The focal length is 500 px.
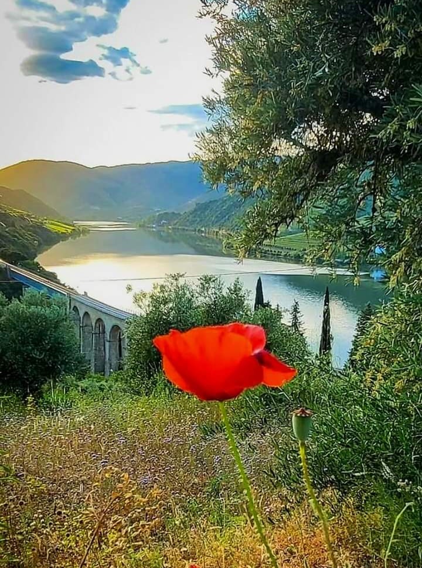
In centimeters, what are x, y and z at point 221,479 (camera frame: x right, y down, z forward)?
(4, 67, 172)

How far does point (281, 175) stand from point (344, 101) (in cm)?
24

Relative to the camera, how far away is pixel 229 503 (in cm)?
149

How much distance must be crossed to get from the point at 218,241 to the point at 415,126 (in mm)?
1449

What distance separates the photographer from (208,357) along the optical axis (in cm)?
36

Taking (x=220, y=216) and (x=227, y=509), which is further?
(x=220, y=216)

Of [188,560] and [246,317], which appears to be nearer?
[188,560]

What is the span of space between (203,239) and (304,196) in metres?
1.68

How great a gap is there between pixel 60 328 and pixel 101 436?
2.21m

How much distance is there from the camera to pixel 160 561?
1102 mm

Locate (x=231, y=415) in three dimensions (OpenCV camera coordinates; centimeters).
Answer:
(9, 58, 223)

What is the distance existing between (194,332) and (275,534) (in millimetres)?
967

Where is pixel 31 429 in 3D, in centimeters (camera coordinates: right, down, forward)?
(-77, 62, 214)

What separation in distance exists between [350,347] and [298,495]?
147 cm

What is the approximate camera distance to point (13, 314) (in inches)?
156

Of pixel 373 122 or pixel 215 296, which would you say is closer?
pixel 373 122

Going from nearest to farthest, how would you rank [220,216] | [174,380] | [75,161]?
[174,380] < [220,216] < [75,161]

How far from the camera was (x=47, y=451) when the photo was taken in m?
1.85

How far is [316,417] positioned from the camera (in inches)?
45.3

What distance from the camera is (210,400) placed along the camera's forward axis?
37 centimetres

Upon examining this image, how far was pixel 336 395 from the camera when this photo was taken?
128cm

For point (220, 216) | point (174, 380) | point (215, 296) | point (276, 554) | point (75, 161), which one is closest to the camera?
point (174, 380)

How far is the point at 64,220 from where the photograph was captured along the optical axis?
3.51 m
